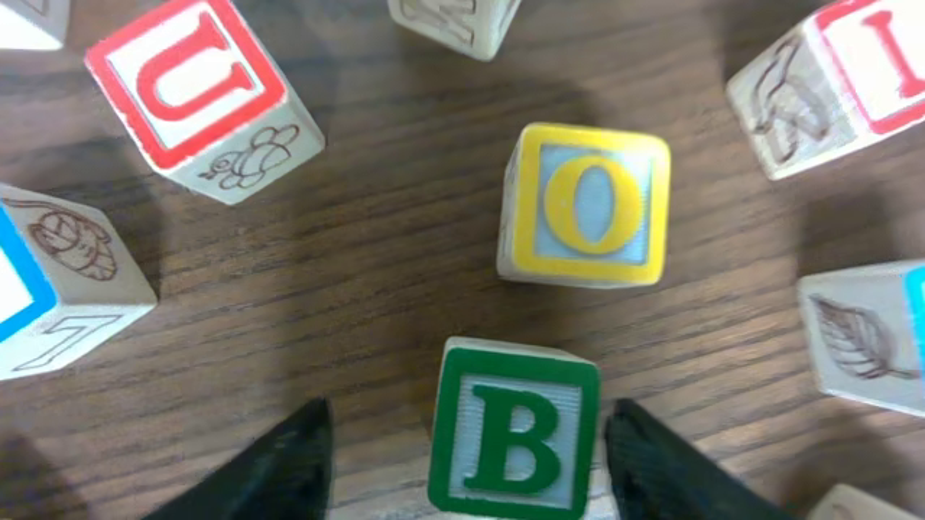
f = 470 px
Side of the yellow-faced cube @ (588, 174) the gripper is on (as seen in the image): left
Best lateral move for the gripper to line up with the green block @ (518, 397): right.
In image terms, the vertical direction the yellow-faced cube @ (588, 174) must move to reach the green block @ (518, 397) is down.
